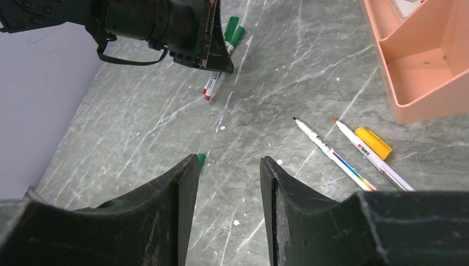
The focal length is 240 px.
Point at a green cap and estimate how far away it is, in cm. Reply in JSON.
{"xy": [240, 30], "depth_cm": 42.8}
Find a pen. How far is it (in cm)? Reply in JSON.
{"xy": [362, 182], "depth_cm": 24.6}
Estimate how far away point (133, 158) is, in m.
0.460
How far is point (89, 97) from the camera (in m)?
0.655
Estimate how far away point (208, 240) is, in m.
0.316
